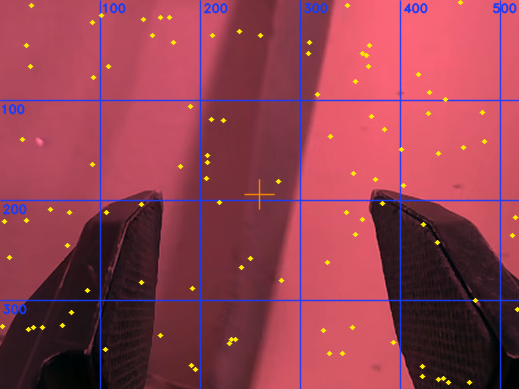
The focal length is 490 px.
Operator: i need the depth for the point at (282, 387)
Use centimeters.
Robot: Roughly 11.4 centimetres.
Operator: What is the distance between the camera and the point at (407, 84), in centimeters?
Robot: Roughly 15.4 centimetres from the viewpoint.
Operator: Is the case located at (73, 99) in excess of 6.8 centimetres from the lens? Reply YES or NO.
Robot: YES.
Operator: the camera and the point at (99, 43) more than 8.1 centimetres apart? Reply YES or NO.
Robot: YES.
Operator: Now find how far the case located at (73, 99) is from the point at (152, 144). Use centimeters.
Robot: The distance is about 3.3 centimetres.
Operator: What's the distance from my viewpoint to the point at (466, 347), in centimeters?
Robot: About 6.8 centimetres.
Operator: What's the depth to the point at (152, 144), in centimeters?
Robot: Maybe 15.1 centimetres.
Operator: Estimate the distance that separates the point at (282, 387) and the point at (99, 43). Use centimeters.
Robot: I'd say 12.3 centimetres.
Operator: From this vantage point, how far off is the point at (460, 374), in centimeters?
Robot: Roughly 7.0 centimetres from the viewpoint.
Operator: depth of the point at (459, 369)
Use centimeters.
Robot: About 7.0 centimetres.
